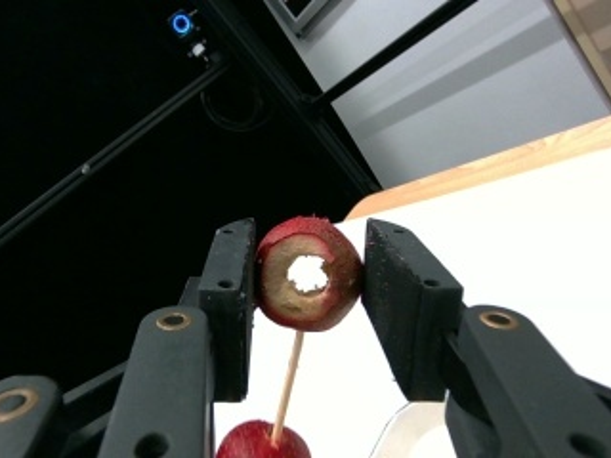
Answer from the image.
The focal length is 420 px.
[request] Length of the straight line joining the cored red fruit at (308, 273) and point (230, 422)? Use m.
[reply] around 0.36 meters
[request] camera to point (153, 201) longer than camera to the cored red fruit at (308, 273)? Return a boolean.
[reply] true
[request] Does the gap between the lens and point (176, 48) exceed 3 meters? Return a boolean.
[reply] false
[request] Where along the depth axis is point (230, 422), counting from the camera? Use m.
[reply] around 0.39 meters
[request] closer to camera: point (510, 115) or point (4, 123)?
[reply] point (4, 123)
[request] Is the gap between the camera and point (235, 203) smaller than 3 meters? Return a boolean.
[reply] true
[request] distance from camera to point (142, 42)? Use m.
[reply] around 1.32 meters
